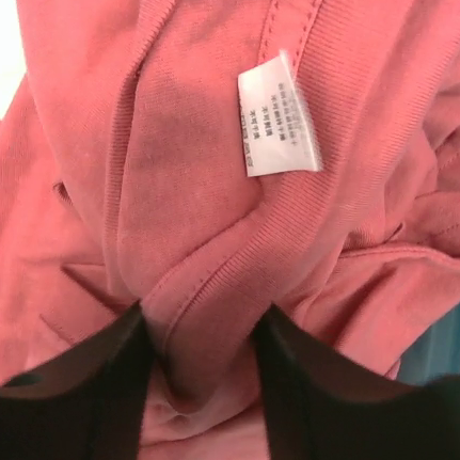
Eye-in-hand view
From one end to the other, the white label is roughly 2.5 centimetres.
